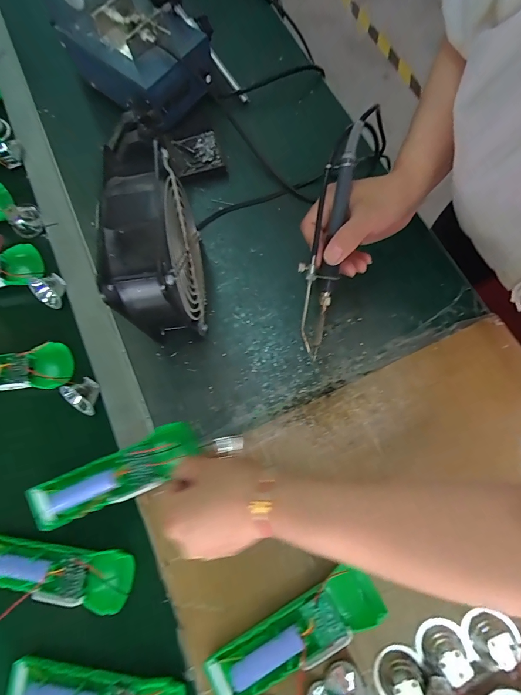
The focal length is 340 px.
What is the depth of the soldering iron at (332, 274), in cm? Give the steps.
Edge pixels: (360, 119), (303, 345)
Physical span parallel to the image plane ≈ 21.7 cm
Span in the image = √((360 - 303)² + (345 - 119)²) = 233 px
Depth = focal length · physical span / span in the image = 340 · 21.7 / 233 = 31.7 cm
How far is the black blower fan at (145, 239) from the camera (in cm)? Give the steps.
Edge pixels: (134, 113), (157, 341)
Physical span parallel to the image plane ≈ 22.6 cm
Span in the image = √((157 - 134)² + (341 - 113)²) = 229 px
Depth = focal length · physical span / span in the image = 340 · 22.6 / 229 = 33.6 cm
